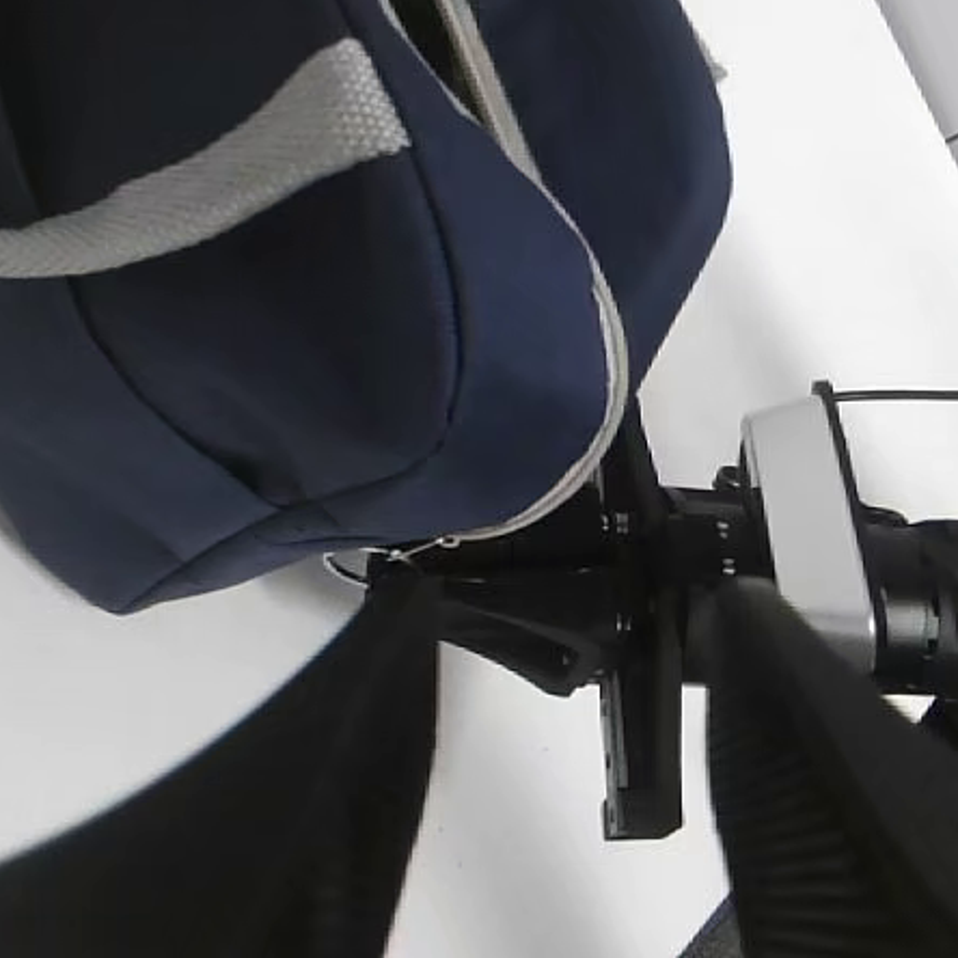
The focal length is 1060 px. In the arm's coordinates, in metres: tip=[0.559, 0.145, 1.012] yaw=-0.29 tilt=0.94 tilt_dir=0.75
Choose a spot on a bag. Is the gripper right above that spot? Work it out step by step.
Bag: at (294, 236)
Going straight down, the gripper lands at: (84, 789)
Offset right in the picture: about -0.018 m, ignoring height (the point only appears right of the landing spot because of the viewpoint)
Offset up in the picture: about 0.088 m
Picture right, in the arm's axes = (cos(yaw), sin(yaw)) = (cos(-0.29), sin(-0.29)) = (0.958, -0.286)
Picture up, in the arm's axes = (-sin(yaw), cos(yaw)) = (0.286, 0.958)
Move = offset right * picture right + offset up * picture up = -0.018 * (0.958, -0.286) + 0.088 * (0.286, 0.958) = (0.008, 0.089) m
Goal = tip + move = (0.559, 0.145) + (0.008, 0.089) = (0.567, 0.234) m
Distance to move = sqrt(0.008^2 + 0.089^2) = 0.089 m
Lined up (within 0.02 m)? 0.089 >= 0.02, so no
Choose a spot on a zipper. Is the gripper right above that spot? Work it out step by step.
Zipper: at (501, 115)
Going straight down, the gripper lands at: (84, 789)
Offset right in the picture: about 0.035 m
Offset up in the picture: about 0.150 m
Picture right, in the arm's axes = (cos(yaw), sin(yaw)) = (cos(-0.29), sin(-0.29)) = (0.958, -0.286)
Picture up, in the arm's axes = (-sin(yaw), cos(yaw)) = (0.286, 0.958)
Move = offset right * picture right + offset up * picture up = 0.035 * (0.958, -0.286) + 0.150 * (0.286, 0.958) = (0.076, 0.134) m
Goal = tip + move = (0.559, 0.145) + (0.076, 0.134) = (0.635, 0.279) m
Distance to move = sqrt(0.076^2 + 0.134^2) = 0.154 m
Lined up (within 0.02 m)? 0.154 >= 0.02, so no
